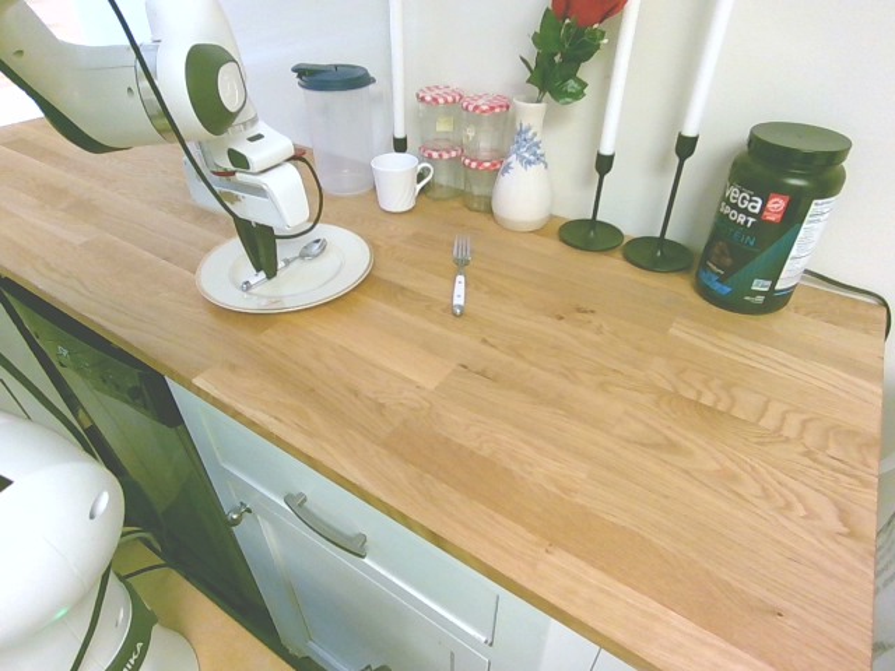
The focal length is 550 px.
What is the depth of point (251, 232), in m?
0.74
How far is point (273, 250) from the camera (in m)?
0.77
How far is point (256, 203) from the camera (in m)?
0.68
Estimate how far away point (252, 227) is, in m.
0.73
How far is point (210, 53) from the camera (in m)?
0.53
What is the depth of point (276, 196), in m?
0.65
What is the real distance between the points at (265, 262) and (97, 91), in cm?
28.9
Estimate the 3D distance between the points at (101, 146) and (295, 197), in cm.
20.3
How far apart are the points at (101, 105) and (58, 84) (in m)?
0.04
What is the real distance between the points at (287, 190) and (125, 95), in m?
0.19
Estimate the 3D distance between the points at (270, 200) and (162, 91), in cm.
17.0
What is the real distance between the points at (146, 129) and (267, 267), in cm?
26.1
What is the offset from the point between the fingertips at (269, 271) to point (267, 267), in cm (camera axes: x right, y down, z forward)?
0.5, -0.4, -2.0
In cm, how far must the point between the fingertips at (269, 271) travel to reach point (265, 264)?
2.8
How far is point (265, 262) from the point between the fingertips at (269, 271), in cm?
3.2
